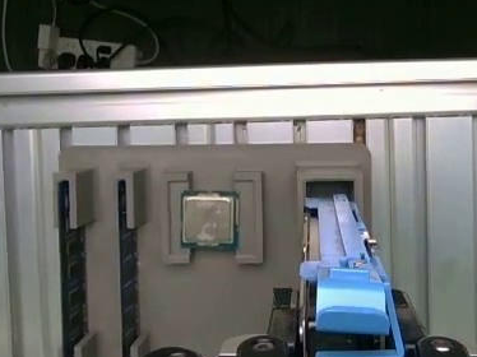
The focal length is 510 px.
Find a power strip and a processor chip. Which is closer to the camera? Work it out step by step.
Power strip: at (54, 46), depth ≈ 115.9 cm
Processor chip: at (207, 212), depth ≈ 32.0 cm
Depths: 32.0 < 115.9
Answer: processor chip
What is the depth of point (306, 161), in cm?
32.9
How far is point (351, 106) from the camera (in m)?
0.338
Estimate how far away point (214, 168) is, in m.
0.329
